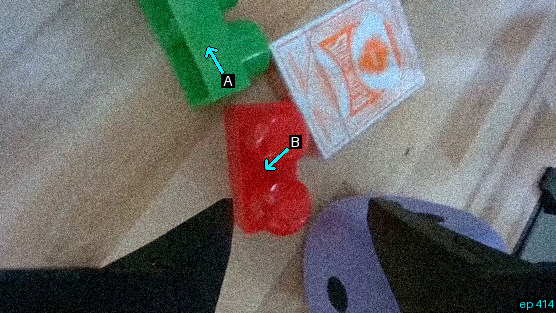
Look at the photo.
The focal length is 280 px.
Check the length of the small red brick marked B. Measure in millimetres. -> 57
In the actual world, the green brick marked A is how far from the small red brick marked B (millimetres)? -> 54
